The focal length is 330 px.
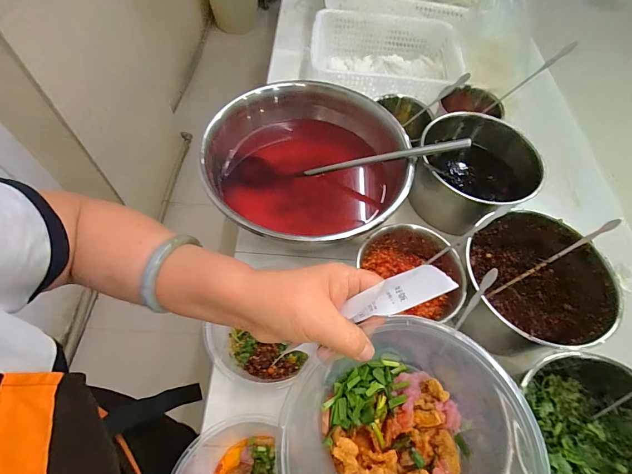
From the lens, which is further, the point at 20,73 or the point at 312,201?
the point at 20,73

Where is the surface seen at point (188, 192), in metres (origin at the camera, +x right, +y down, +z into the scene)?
(-0.678, -0.236, 1.755)

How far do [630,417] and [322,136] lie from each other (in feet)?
2.166

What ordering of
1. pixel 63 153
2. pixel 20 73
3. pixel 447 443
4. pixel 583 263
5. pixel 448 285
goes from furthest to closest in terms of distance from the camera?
pixel 63 153
pixel 20 73
pixel 583 263
pixel 447 443
pixel 448 285

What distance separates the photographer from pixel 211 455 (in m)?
0.443

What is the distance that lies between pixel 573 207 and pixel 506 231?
0.302 meters

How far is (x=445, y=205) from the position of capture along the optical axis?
2.023ft

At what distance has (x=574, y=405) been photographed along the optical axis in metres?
0.458

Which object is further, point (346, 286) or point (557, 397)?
point (557, 397)

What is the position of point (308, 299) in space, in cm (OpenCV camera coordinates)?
(-0.5, 4.5, 23.7)

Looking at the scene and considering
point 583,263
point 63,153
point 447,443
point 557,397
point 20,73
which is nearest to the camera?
point 447,443

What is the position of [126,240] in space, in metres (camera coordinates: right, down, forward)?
(-0.163, 0.003, 0.282)

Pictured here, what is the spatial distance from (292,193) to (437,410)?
0.430 metres

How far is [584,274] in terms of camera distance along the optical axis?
53.5cm

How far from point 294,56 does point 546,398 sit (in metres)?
0.933

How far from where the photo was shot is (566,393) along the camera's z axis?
46.2cm

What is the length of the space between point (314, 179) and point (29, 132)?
33.23 inches

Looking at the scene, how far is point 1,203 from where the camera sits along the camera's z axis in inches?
8.94

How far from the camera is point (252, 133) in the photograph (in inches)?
25.96

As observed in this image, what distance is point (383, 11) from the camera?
0.870 meters

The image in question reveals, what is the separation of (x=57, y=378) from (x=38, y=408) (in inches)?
0.84

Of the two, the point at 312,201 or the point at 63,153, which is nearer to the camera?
the point at 312,201

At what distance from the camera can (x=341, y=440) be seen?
0.282 meters
